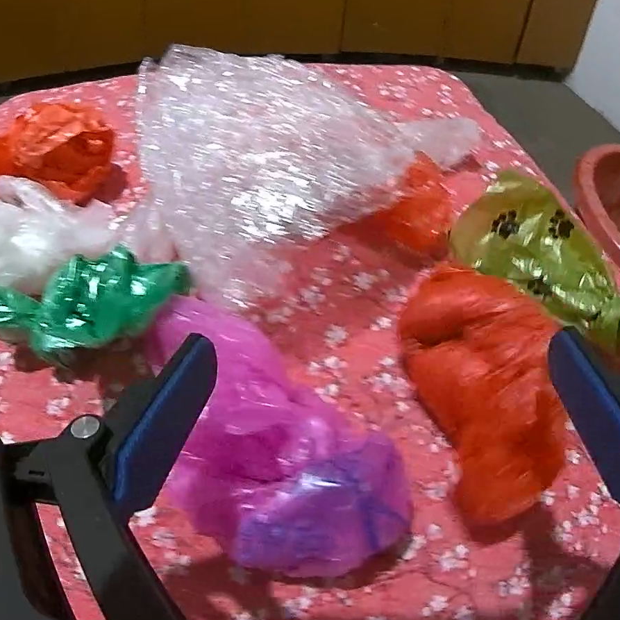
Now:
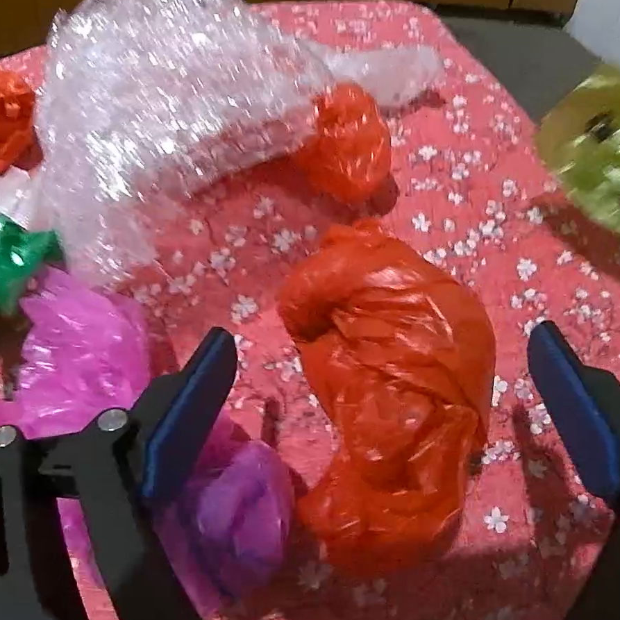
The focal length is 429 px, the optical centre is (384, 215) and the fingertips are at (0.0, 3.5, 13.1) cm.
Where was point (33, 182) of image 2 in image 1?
[138, 217]
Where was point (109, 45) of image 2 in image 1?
[215, 102]
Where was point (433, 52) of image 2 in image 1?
[474, 124]
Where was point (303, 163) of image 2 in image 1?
[382, 218]
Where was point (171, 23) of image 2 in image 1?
[270, 88]
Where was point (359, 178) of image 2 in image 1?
[426, 231]
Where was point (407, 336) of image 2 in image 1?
[531, 345]
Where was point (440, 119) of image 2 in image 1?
[477, 181]
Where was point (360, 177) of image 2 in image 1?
[427, 230]
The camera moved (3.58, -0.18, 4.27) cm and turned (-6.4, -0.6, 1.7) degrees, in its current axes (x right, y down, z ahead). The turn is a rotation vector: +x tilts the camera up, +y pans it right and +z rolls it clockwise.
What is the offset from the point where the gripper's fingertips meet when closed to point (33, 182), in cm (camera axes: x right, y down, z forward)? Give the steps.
Match in image 1: (138, 217)
Lens distortion: too large to triangulate
Estimated depth: about 15.3 cm
Right of the camera: about -16.7 cm
Down from the camera: about -1.6 cm
From the fingertips = (right, down, depth) - fingertips = (-16.7, -1.6, 15.3) - (0.0, 3.5, 13.1) = (-16.7, -5.1, 2.2) cm
Between the fingers? no
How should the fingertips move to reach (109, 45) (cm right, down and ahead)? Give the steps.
Match in image 1: (215, 102)
Lens distortion: too large to triangulate
Estimated depth: about 14.4 cm
Right of the camera: about -11.7 cm
Down from the camera: about -7.2 cm
From the fingertips = (right, down, depth) - fingertips = (-11.7, -7.2, 14.4) - (0.0, 3.5, 13.1) = (-11.7, -10.7, 1.3) cm
Between the fingers? no
